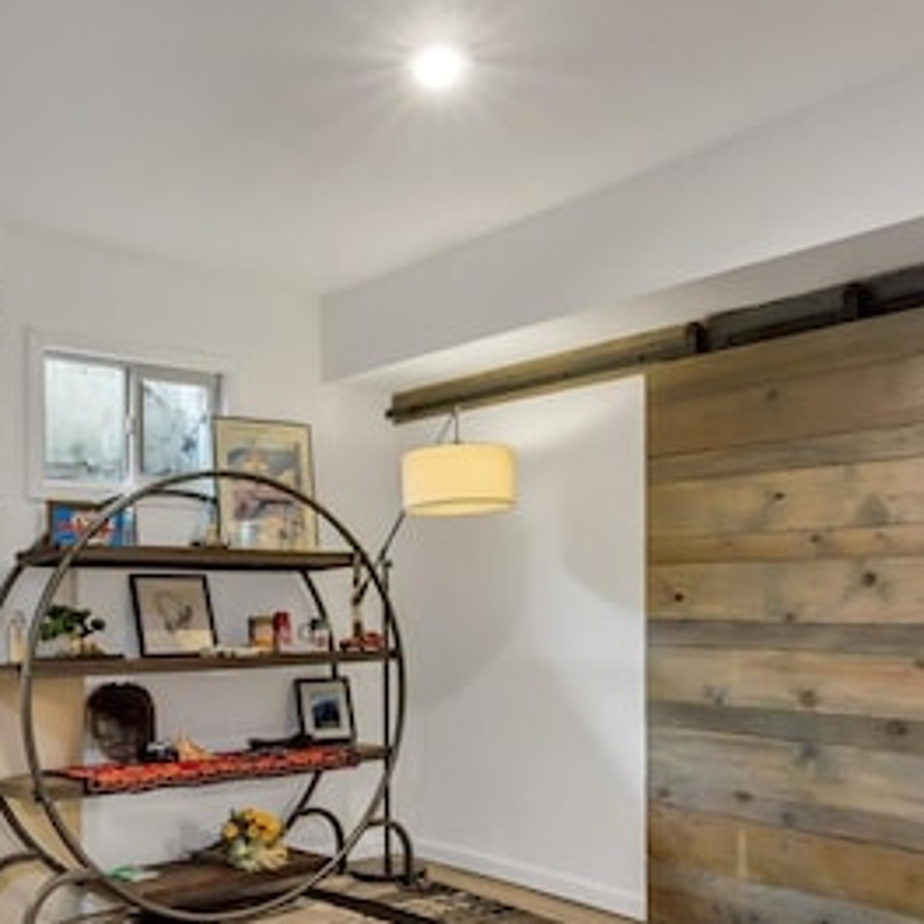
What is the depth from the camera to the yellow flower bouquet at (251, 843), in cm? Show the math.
Edge pixels: (214, 844), (286, 844)
True span across the view ≈ 27.1 cm
Apparent span = 286 − 214 = 72 px
Focal length ≈ 1080 px
Depth = focal length × true span / apparent span = 1080 × 27.1 / 72 = 406.5 cm
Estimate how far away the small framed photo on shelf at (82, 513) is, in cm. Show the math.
Edge pixels: (46, 523), (136, 523)
True span across the view ≈ 32.6 cm
Apparent span = 136 − 46 = 90 px
Depth = focal length × true span / apparent span = 1080 × 32.6 / 90 = 391.2 cm
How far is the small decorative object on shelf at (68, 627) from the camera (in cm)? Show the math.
Edge pixels: (38, 630), (105, 630)
True span across the view ≈ 23.1 cm
Apparent span = 105 − 38 = 67 px
Depth = focal length × true span / apparent span = 1080 × 23.1 / 67 = 372.4 cm
